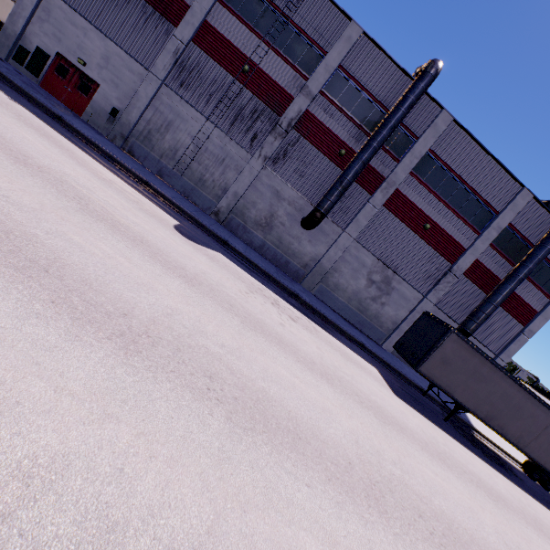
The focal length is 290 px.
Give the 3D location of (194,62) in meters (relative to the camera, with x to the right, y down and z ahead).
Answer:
(-5.05, -13.24, 17.80)

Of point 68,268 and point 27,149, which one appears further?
point 27,149

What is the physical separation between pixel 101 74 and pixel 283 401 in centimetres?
2193

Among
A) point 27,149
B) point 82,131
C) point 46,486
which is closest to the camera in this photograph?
point 46,486

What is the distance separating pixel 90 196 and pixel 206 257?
4276mm

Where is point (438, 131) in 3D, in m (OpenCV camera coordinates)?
(10.81, -9.52, 19.34)

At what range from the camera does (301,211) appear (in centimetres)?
2022

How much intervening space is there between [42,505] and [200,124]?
20.3 metres

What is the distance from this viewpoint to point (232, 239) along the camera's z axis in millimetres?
17605

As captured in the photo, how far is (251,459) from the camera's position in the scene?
406cm

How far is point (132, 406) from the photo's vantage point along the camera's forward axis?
11.3 feet

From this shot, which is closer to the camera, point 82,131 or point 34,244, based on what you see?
point 34,244

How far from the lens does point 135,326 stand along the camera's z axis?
4735 millimetres

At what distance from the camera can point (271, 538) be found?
10.7 ft

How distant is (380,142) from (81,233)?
678 inches

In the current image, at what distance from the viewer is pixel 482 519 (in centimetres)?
791

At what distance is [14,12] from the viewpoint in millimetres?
16480

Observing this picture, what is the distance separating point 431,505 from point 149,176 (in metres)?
18.1

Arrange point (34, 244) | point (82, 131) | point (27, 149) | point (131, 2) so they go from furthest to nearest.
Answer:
point (131, 2) → point (82, 131) → point (27, 149) → point (34, 244)

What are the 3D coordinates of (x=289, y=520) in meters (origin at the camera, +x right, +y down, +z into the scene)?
(0.17, 2.99, 3.64)

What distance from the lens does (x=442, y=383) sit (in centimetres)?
1518

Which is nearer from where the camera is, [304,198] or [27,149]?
[27,149]

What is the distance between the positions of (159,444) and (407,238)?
21284 mm
